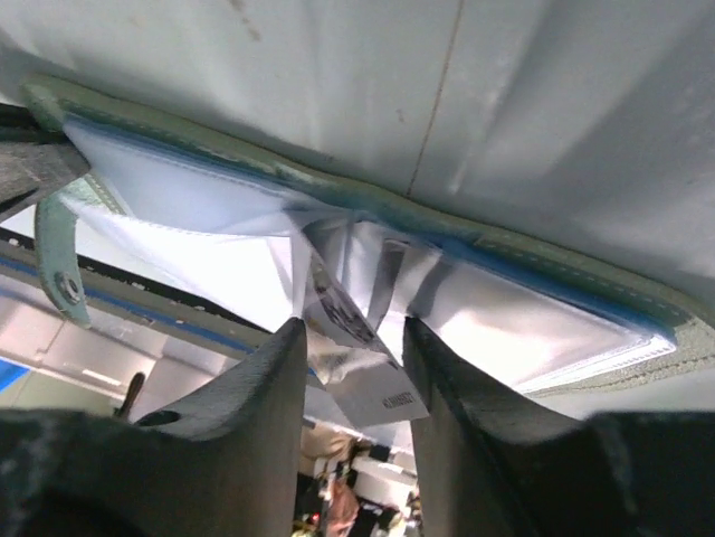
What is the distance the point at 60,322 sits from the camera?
1.777ft

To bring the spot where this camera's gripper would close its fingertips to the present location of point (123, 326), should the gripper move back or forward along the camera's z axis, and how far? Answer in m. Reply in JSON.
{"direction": "forward", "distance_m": 0.289}

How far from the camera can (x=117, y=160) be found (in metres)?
0.109

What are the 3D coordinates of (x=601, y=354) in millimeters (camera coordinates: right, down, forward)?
(58, 20, 113)

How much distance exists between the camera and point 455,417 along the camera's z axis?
76mm

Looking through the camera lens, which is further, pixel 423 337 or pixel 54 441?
pixel 423 337

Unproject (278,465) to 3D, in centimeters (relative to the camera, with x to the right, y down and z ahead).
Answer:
(-1.6, 4.0, 9.8)

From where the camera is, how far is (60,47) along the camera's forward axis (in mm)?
89

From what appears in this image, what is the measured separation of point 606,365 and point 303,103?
0.320 feet

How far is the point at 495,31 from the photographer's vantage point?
0.058 meters

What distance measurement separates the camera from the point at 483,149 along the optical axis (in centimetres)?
7.7

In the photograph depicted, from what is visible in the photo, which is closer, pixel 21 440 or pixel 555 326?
pixel 21 440

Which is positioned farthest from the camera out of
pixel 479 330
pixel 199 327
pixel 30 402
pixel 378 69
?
pixel 30 402

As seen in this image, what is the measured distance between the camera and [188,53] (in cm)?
7.9

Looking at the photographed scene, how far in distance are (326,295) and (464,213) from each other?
0.039 metres

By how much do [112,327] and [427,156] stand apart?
0.472 meters

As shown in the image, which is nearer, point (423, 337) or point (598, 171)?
point (598, 171)

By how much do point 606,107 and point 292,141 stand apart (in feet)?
0.176

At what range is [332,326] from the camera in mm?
121

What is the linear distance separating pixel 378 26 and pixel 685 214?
55 millimetres

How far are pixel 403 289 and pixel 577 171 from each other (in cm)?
5.5

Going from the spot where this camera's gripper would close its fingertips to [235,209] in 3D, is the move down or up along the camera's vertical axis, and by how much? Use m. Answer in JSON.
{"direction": "up", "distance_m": 0.031}

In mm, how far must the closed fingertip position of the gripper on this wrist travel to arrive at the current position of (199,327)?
182

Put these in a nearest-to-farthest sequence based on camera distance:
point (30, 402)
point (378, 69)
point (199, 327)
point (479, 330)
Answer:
point (378, 69), point (479, 330), point (199, 327), point (30, 402)

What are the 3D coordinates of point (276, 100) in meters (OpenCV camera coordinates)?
(-0.014, -0.029, 0.082)

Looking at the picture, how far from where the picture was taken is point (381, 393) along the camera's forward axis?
4.73 inches

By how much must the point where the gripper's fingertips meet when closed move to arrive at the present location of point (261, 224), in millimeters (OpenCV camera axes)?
(-22, -28, -35)
